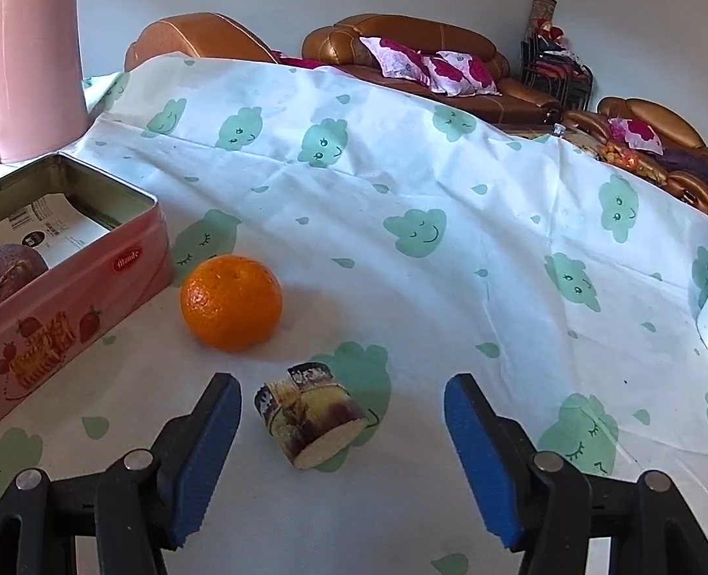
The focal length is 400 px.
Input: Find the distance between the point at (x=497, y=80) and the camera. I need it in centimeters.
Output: Its depth is about 298.3 cm.
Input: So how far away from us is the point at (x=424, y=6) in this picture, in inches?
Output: Its depth is about 105.9 in.
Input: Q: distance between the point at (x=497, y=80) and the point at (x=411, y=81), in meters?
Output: I'd say 1.360 m.
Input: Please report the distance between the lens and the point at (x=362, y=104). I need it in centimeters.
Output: Depth: 36.1 cm.
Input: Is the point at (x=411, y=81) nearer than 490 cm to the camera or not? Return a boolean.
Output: true
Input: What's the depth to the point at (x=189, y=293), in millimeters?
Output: Around 168 mm.
